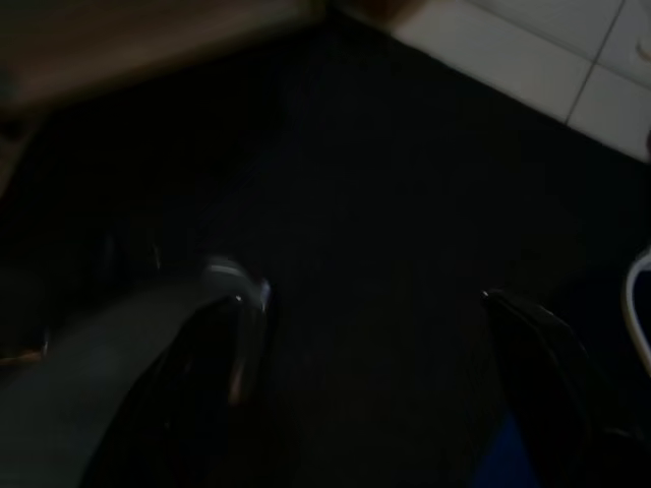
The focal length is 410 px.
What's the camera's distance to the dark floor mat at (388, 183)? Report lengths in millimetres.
It's roughly 546 millimetres from the lens.
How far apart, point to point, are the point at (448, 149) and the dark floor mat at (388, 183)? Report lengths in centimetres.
approx 9.2 centimetres
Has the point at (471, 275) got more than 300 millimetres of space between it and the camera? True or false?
True.
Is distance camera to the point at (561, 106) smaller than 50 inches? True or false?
True.
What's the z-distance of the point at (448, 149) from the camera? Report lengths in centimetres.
Maybe 54.8 centimetres.
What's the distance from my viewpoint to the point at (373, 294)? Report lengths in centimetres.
I'd estimate 53.0 centimetres.
